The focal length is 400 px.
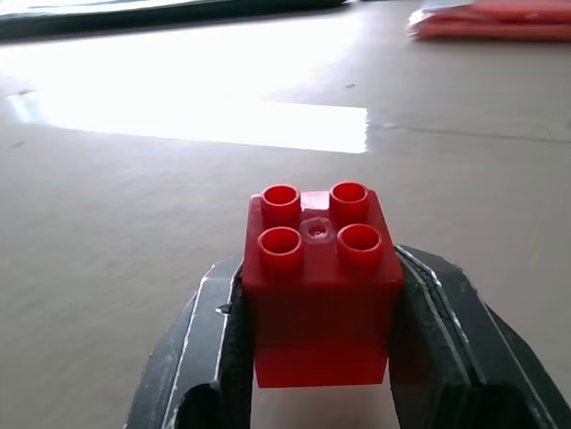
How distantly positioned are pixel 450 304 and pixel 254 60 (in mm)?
315

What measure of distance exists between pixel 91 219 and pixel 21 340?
61 mm

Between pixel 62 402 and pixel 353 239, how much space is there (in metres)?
0.088

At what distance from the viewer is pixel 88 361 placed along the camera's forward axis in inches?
4.40

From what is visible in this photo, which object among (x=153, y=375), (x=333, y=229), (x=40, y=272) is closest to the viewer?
(x=153, y=375)

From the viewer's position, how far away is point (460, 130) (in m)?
0.203

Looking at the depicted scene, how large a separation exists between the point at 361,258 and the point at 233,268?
0.084 feet

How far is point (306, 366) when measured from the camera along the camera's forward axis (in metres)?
0.086

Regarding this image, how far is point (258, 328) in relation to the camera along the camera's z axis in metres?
0.079

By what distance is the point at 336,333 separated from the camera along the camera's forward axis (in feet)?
0.264

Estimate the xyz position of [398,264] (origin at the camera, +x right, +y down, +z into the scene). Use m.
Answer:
(0.021, 0.009, 0.076)

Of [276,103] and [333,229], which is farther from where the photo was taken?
[276,103]

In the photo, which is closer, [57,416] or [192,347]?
[192,347]

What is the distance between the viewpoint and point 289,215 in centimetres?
8.4

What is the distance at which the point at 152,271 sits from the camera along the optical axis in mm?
139

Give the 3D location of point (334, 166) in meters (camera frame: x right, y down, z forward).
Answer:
(0.022, -0.022, 0.186)

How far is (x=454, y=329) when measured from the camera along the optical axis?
0.062 m

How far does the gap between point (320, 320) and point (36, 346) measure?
93 millimetres

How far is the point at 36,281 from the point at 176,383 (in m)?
0.111

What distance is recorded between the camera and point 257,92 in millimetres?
277

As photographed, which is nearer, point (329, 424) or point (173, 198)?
point (329, 424)

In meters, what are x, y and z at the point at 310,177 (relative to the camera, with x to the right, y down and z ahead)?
(0.011, -0.016, 0.181)

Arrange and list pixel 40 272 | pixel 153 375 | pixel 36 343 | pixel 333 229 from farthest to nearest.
pixel 40 272
pixel 36 343
pixel 333 229
pixel 153 375
